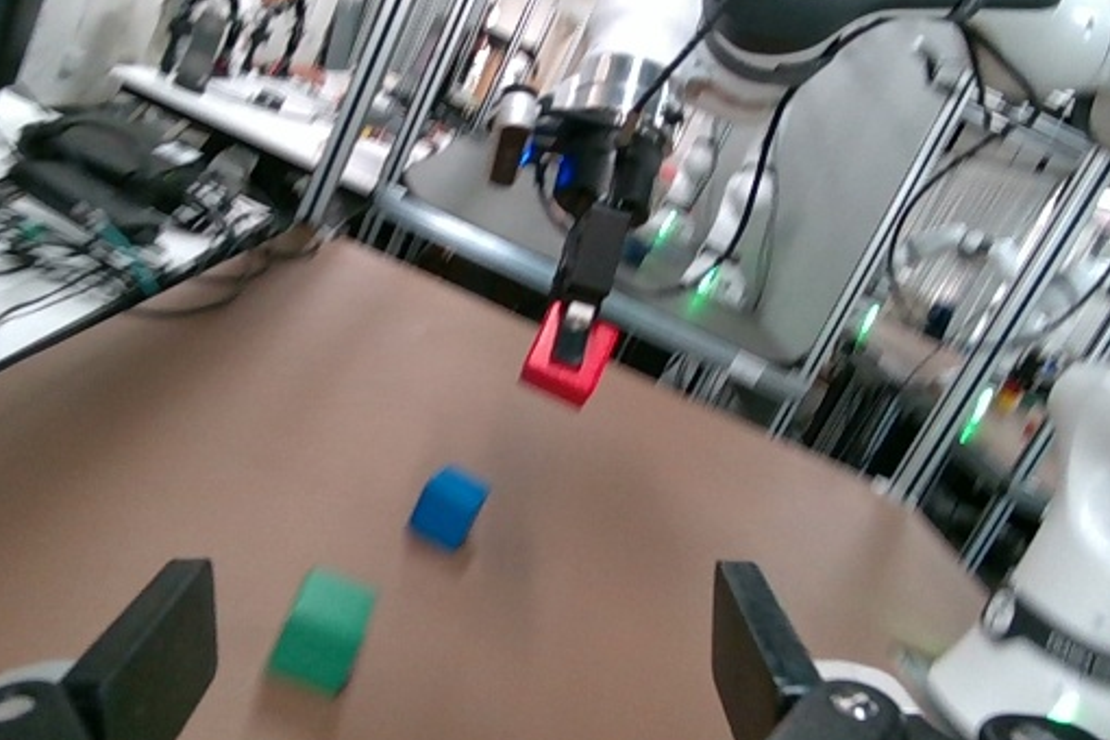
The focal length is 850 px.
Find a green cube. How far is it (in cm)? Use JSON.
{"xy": [327, 621], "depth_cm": 51.9}
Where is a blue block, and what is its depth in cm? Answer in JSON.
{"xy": [453, 499], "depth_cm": 73.0}
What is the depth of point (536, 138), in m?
0.695
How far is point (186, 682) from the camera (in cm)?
13.8
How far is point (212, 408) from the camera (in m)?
0.775
